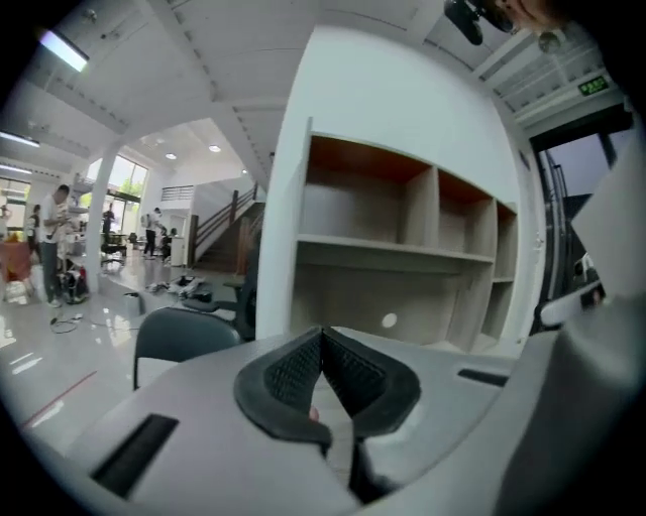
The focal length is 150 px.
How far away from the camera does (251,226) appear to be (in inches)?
134.58

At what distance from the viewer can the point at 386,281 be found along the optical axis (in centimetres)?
42.9

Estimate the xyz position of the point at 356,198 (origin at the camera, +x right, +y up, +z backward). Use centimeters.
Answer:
(10.2, 16.7, -40.4)

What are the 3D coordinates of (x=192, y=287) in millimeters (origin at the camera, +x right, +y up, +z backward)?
(-1690, -404, -1644)

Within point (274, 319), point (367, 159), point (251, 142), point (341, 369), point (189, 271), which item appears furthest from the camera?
point (189, 271)

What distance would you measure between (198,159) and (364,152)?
16.975 feet

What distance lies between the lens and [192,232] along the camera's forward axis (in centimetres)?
297.3

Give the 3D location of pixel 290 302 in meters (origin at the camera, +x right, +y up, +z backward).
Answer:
(-0.055, -0.084, -0.270)

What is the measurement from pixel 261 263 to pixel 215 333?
279mm

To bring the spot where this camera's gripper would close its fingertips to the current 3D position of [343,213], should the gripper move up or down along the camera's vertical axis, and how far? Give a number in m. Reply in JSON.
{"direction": "up", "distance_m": 0.175}

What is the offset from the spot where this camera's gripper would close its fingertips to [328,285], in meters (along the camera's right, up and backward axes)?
(0.015, -0.025, -0.299)

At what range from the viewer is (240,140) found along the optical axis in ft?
6.83

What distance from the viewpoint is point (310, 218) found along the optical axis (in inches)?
15.48

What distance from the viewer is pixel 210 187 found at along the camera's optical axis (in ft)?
11.31

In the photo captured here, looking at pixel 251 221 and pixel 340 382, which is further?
pixel 251 221

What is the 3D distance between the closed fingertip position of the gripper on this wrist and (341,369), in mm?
34

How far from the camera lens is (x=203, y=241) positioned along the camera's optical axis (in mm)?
3422

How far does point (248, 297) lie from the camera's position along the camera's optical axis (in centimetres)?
87.6

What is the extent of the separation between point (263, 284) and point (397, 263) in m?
0.39

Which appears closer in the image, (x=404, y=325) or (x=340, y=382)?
(x=340, y=382)

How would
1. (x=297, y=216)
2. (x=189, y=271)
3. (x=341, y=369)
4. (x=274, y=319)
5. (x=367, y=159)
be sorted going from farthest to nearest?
(x=189, y=271), (x=274, y=319), (x=367, y=159), (x=297, y=216), (x=341, y=369)

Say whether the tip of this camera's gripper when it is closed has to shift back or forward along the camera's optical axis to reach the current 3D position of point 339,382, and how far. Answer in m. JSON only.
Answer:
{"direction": "back", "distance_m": 0.028}

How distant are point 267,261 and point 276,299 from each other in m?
0.11

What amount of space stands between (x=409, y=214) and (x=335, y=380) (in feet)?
1.45

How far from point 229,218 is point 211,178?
134.9 cm

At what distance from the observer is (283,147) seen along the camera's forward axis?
37.7 cm

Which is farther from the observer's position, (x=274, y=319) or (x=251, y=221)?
(x=251, y=221)
